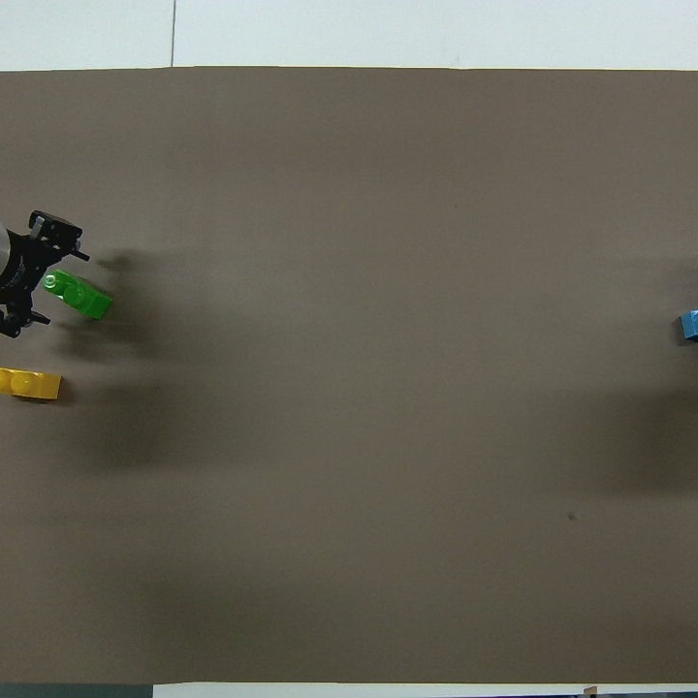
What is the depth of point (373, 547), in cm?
82.9
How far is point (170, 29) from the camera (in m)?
0.908
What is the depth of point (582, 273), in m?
0.874
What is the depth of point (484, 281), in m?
0.871
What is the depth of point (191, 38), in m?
0.910
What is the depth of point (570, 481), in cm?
84.2
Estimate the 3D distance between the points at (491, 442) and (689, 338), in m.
0.288
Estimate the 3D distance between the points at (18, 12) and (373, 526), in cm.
86.0
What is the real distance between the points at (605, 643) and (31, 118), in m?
1.015
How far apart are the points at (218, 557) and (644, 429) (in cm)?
55.9
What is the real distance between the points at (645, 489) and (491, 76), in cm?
58.1
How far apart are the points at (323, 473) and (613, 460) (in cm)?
36.8
